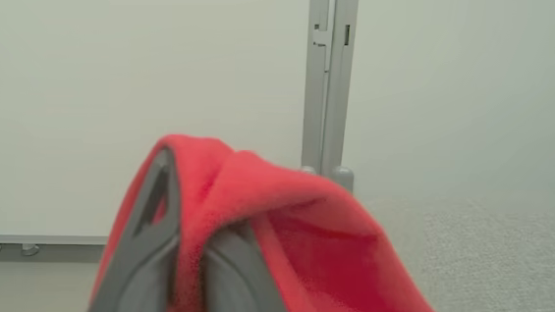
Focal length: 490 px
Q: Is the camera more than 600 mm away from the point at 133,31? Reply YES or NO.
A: YES
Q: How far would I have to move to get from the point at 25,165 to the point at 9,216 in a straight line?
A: 125 mm
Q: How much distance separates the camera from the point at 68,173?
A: 890 mm
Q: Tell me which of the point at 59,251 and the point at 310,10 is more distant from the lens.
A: the point at 59,251
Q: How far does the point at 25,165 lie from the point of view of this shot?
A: 874 mm
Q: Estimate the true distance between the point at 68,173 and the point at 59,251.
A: 236 mm
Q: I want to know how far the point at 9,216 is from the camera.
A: 912 mm
